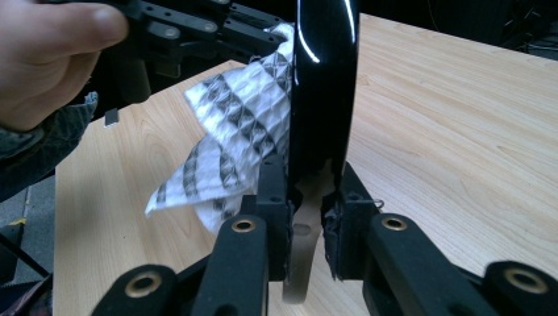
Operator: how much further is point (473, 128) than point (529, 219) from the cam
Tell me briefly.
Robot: By about 7.9 centimeters.
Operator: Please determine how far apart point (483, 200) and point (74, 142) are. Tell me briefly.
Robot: Around 38.0 centimeters, point to point.
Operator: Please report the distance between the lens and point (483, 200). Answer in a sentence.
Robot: The camera is 23.9 centimeters from point (483, 200).
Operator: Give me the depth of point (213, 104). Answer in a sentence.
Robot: The camera is 15.9 centimeters from point (213, 104).
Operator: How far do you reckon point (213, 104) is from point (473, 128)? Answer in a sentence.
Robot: It's about 27.9 centimeters.
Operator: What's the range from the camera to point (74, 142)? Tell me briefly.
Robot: 28.1 centimeters from the camera.
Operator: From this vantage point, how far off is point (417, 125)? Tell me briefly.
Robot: Maybe 31.9 centimeters.
